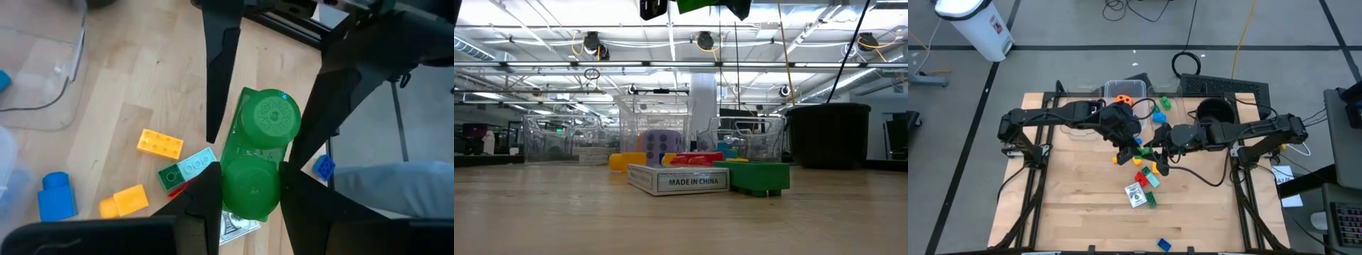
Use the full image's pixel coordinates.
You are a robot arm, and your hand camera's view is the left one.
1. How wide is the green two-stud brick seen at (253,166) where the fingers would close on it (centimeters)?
2.8 centimeters
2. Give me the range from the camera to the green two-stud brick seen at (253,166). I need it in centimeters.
9.7 centimeters
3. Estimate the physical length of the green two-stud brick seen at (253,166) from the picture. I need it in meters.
0.057 meters
